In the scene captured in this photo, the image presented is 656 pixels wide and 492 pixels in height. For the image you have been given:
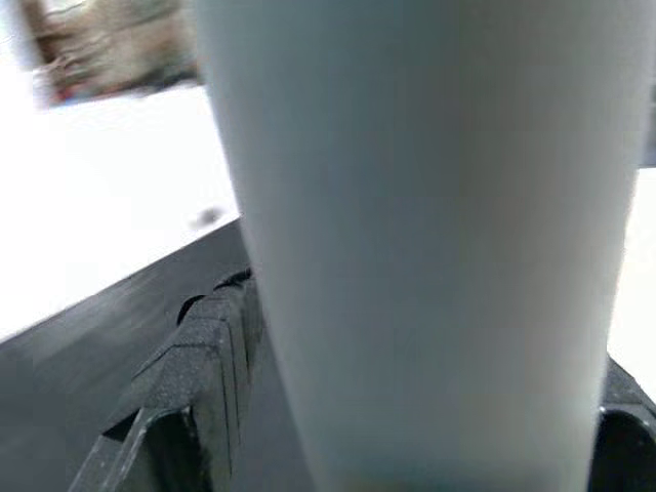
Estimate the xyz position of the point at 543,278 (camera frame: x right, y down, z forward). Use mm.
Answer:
(25, 4, 48)

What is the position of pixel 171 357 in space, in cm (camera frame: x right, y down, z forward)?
(-2.6, 1.9, 6.8)

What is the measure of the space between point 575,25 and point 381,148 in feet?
0.073

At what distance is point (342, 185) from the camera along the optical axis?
0.046m

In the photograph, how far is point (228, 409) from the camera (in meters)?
0.070

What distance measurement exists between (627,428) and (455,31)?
0.059 m

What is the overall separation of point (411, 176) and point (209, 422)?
4.8cm

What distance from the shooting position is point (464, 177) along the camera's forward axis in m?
0.043

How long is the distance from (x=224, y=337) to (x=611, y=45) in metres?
0.066

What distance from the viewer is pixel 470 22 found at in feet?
0.128

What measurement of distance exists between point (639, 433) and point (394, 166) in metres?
0.052

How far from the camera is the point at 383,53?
40 mm

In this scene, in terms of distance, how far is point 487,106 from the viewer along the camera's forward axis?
0.135 ft

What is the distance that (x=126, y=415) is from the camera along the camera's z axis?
0.061 meters

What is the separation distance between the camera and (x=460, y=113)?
0.136 feet

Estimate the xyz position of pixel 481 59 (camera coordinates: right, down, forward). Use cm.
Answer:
(1.5, -1.8, 4.0)

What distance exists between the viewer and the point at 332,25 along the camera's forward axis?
40 millimetres
